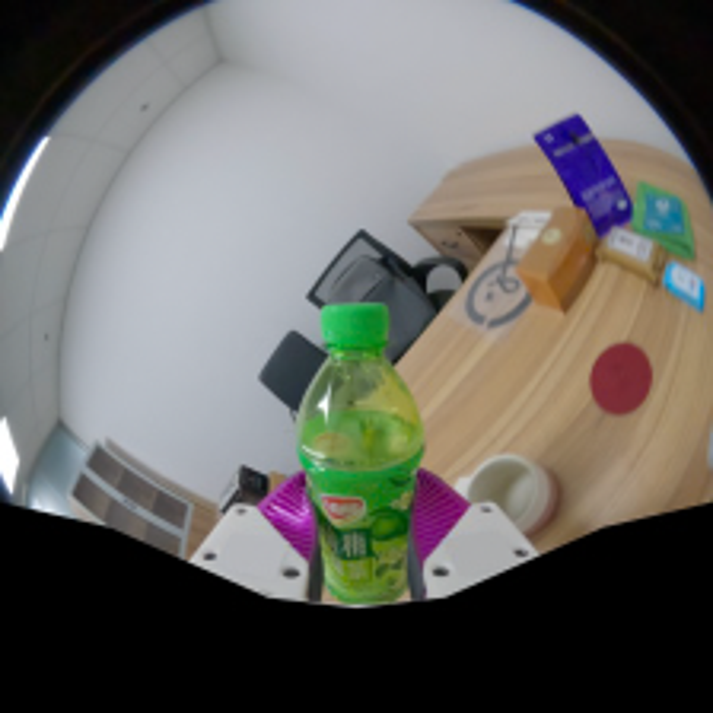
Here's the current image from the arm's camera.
What is the depth value of the curved wooden table at pixel (526, 367)?
Options: 58.2 centimetres | 32.1 centimetres

32.1 centimetres

The dark office chair at pixel (364, 278) is it farther from camera than the mug at pixel (514, 494)?
Options: Yes | No

Yes

Which is at a greater distance from the camera, the green plastic bottle at pixel (354, 453) or the surface at (450, 173)?
Options: the surface at (450, 173) | the green plastic bottle at pixel (354, 453)

the surface at (450, 173)

How far does the camera sit from the low shelf at pixel (144, 491)?
Options: 330.2 centimetres | 81.2 centimetres | 163.7 centimetres

163.7 centimetres

I want to know how far the green plastic bottle at pixel (354, 453) is from the mug at pixel (514, 494).
Options: 86.7 centimetres | 46.8 centimetres | 13.6 centimetres | 25.2 centimetres

25.2 centimetres

